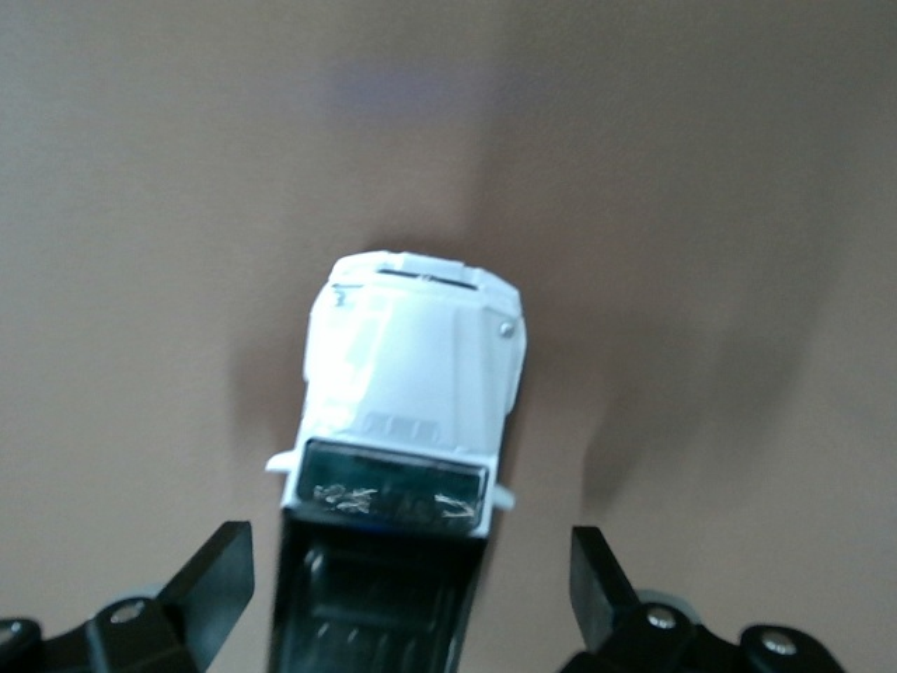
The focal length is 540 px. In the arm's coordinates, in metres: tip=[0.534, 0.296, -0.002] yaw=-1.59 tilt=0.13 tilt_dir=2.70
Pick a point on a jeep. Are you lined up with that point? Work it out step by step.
Jeep: pixel (411, 379)
Spot straight below the gripper: (416, 536)
Gap right in the image ~ 0.003 m
Gap up in the image ~ 0.059 m
Image right, in the arm's axes = (cos(yaw), sin(yaw)) = (cos(-1.59), sin(-1.59)) = (-0.019, -1.000)
Image up, in the arm's axes = (-sin(yaw), cos(yaw)) = (1.000, -0.019)
Move = gap right * image right + gap up * image up = 0.003 * (-0.019, -1.000) + 0.059 * (1.000, -0.019) = (0.059, -0.004) m
Target = tip + move = (0.534, 0.296) + (0.059, -0.004) = (0.593, 0.292) m
Distance to move = sqrt(0.059**2 + (-0.004)**2) = 0.059 m
Lined up (within 0.02 m)? 0.059 >= 0.02, so no
